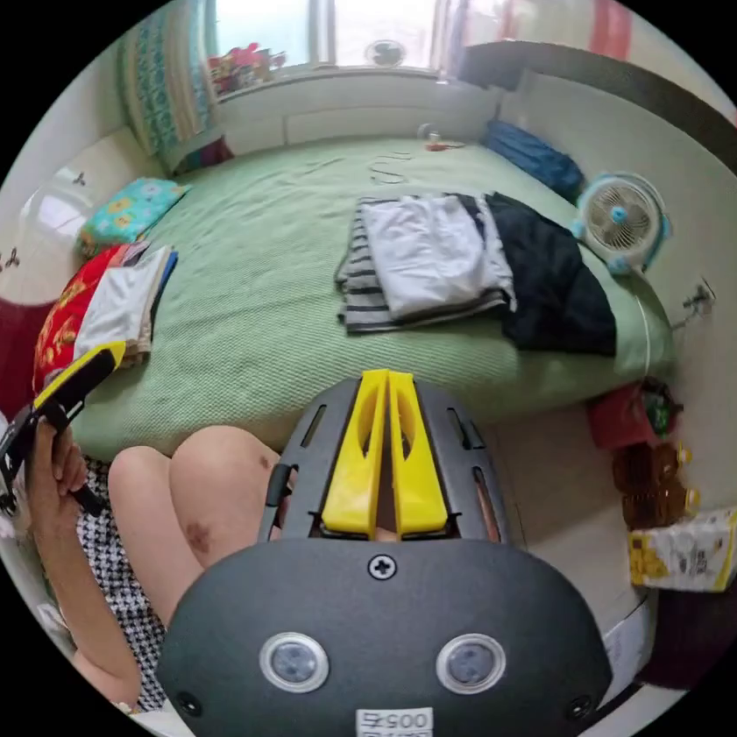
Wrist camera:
Which of these is closer to the viewer: pixel (330, 237) or pixel (210, 332)? pixel (210, 332)
How far into the scene is pixel (584, 279), counting from the camera (cm)? Leave out the unit. 36.3
How far is pixel (389, 361) located from pixel (584, 279) (cm)? Leave out the unit. 44.6
Report the depth value at pixel (389, 361). Measure in cm. Leave out the unit. 35.4
